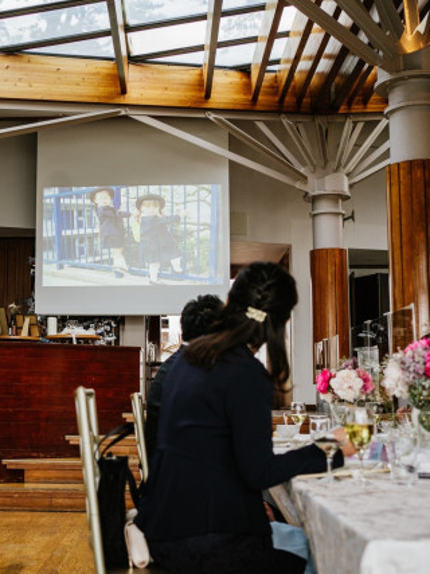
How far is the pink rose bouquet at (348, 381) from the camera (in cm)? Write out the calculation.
Edges: (315, 383), (374, 384)
Actual span ≈ 23.7 cm
Apparent span = sqrt((374 - 315)^2 + (384 - 383)^2) = 59 px
Focal length ≈ 770 px
Distance from the camera = focal length * actual span / apparent span = 770 * 23.7 / 59 = 309.3 cm
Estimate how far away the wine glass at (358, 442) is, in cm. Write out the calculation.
Edges: (356, 405), (359, 480)
Actual span ≈ 19.7 cm
Apparent span = sqrt((359 - 356)^2 + (480 - 405)^2) = 75 px
Distance from the camera = focal length * actual span / apparent span = 770 * 19.7 / 75 = 202.3 cm
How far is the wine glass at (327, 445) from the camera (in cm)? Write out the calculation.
Edges: (312, 415), (333, 478)
Actual span ≈ 16.5 cm
Apparent span = sqrt((333 - 312)^2 + (478 - 415)^2) = 66 px
Distance from the camera = focal length * actual span / apparent span = 770 * 16.5 / 66 = 192.5 cm
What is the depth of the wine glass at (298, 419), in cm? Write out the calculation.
Edges: (303, 403), (298, 432)
Actual span ≈ 14.0 cm
Apparent span = sqrt((303 - 298)^2 + (432 - 403)^2) = 29 px
Distance from the camera = focal length * actual span / apparent span = 770 * 14.0 / 29 = 371.7 cm
